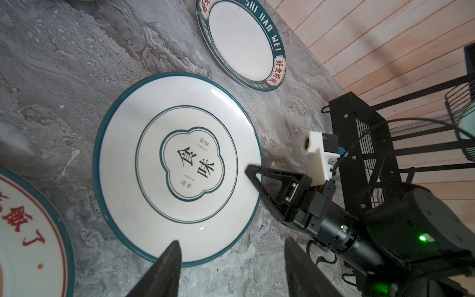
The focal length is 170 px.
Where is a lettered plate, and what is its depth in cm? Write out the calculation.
Pixel: (177, 146)
Edge pixels: (93, 163), (244, 174)
Size in the image = √((244 - 93)² + (174 - 163)²) = 151 px
Actual size ≈ 17.1 cm
Distance from the camera = focal length × actual size / size in the image = 170 × 17.1 / 151 = 19.3 cm
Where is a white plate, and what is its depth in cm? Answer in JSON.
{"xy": [37, 257], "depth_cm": 12.2}
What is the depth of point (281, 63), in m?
0.351
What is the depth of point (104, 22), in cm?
19.3
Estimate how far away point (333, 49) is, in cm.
49.7
